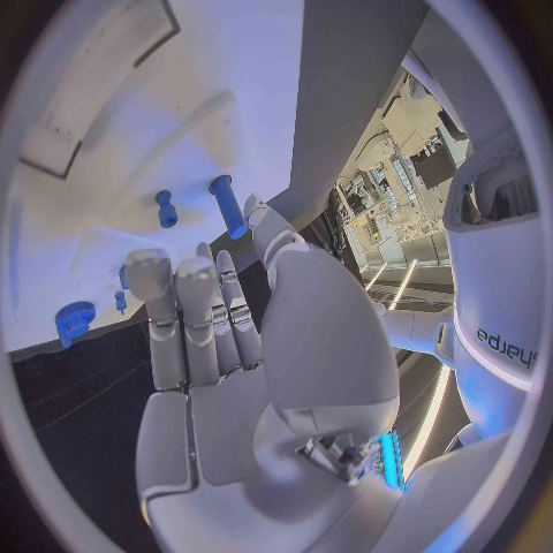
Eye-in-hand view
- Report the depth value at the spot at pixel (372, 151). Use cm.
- Measured from the camera, the spot at pixel (372, 151) is 165.9 cm away.
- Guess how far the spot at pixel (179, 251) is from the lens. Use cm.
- By my estimate, the spot at pixel (179, 251) is 18.4 cm from the camera.
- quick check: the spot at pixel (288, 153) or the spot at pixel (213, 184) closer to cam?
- Looking at the spot at pixel (288, 153) and the spot at pixel (213, 184), what sits nearer the lens is the spot at pixel (213, 184).
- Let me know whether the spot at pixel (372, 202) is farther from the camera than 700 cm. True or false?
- False
